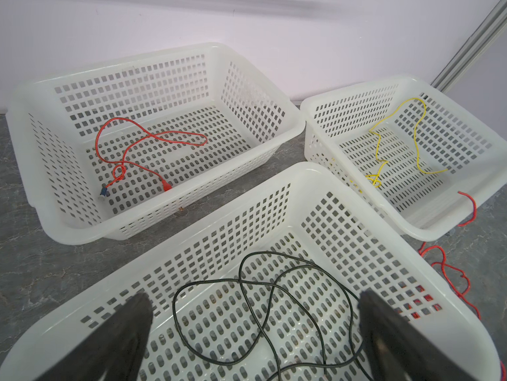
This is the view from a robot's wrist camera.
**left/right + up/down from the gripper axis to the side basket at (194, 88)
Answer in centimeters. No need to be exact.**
left 11; up 4

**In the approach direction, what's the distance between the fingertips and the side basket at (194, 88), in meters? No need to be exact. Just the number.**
0.43

